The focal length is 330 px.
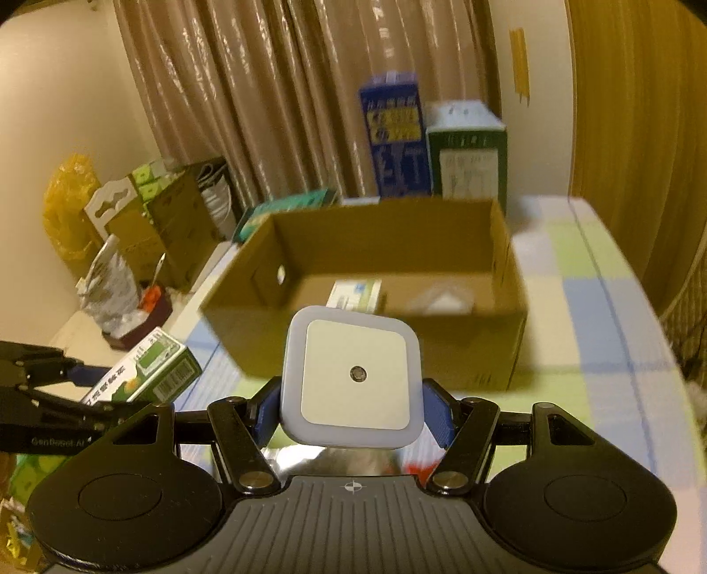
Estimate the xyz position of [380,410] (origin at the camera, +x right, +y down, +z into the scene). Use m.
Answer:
(0.010, 0.038, 0.115)

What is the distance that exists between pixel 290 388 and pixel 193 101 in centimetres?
186.3

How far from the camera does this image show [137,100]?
53.28 inches

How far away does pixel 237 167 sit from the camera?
1.511 meters

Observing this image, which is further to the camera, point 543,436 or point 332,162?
point 332,162

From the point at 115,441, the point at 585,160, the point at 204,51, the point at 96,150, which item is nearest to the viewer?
the point at 115,441

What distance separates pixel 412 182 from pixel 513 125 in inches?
31.69

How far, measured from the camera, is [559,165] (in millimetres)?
624

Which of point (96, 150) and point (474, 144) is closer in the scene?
point (474, 144)

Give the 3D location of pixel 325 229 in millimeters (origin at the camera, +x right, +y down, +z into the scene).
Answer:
(-41, -111, 478)

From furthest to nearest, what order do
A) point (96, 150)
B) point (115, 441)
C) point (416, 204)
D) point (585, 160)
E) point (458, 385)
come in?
point (96, 150), point (585, 160), point (416, 204), point (458, 385), point (115, 441)

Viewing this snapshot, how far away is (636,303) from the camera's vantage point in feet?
1.179

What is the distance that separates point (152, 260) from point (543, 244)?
126.3 cm

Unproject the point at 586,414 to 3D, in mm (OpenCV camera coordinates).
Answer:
(253, 119, 280)

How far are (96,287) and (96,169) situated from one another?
88.2 cm

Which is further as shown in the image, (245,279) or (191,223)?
(191,223)

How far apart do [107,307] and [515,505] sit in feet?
4.254

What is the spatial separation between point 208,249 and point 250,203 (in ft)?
1.326

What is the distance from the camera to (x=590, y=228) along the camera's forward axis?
508 millimetres

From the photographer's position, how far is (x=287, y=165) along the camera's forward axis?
155.5cm

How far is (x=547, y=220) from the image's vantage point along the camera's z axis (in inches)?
21.76

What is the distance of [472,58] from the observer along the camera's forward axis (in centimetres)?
98.3

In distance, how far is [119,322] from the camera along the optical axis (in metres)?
0.958
